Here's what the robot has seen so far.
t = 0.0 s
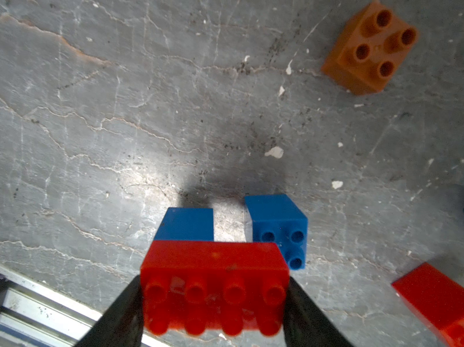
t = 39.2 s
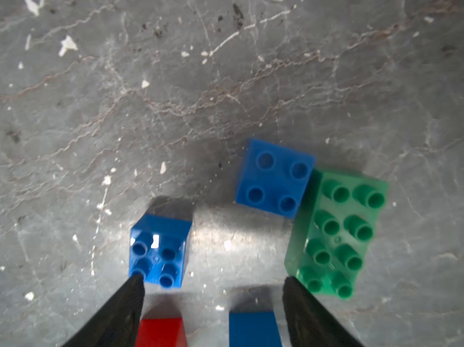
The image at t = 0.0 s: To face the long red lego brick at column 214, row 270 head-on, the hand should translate 0.1 centimetres left and 1.8 centimetres up.
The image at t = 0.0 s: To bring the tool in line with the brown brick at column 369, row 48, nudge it right.
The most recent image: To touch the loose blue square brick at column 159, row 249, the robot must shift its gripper 3.2 centimetres left, 0.4 centimetres up and 1.7 centimetres forward.
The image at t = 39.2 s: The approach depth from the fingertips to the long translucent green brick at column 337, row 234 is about 1.5 centimetres.
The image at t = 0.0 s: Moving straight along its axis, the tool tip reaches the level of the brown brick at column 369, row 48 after 5.7 centimetres.
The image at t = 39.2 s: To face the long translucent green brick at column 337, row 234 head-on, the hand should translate 6.2 centimetres right and 1.6 centimetres up.
